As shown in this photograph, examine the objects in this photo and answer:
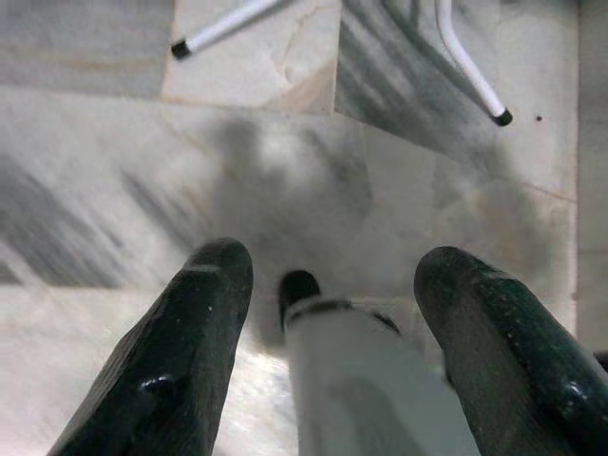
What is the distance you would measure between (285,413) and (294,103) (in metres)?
0.514

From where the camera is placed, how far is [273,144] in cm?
65.3

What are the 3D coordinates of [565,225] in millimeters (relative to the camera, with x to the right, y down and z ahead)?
(486, -5, 722)

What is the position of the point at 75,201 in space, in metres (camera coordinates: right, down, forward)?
(-0.367, -0.042, 0.611)

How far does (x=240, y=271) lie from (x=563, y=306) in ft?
2.627

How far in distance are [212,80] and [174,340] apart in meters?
0.662

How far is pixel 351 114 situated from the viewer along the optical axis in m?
0.677

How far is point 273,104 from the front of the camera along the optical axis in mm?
660

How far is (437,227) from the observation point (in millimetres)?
684

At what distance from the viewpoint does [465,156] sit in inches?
27.62

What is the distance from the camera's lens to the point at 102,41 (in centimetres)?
63.6

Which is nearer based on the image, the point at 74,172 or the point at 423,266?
the point at 423,266

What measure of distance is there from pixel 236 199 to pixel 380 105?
0.997 ft

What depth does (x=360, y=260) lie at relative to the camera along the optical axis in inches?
25.83

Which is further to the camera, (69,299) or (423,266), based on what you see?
(69,299)

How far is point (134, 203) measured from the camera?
24.41 inches

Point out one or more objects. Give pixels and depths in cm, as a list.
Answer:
- marbled floor (113, 190): 61.9 cm
